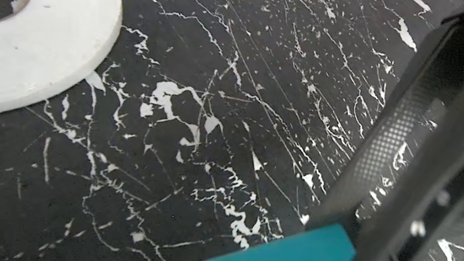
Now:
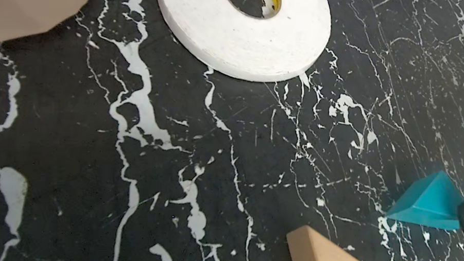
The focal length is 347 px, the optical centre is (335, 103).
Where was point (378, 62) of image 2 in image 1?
[213, 23]
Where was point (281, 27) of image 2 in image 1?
[34, 24]
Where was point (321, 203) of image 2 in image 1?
[139, 236]
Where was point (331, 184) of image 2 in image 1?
[153, 206]
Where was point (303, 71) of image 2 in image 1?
[90, 71]
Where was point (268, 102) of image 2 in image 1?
[36, 131]
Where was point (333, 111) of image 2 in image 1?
[148, 109]
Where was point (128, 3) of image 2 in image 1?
out of view
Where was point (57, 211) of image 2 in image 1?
out of view
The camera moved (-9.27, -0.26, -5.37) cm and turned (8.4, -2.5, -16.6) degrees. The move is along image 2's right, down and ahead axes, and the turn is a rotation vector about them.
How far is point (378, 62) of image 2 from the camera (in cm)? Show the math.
In image 1: (213, 23)
Lens distortion: small, but non-square pixels can throw off triangulation
Estimated depth ~ 28.8 cm
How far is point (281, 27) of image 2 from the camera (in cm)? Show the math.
In image 1: (34, 24)
Lens distortion: small, but non-square pixels can throw off triangulation
Estimated depth ~ 23.9 cm
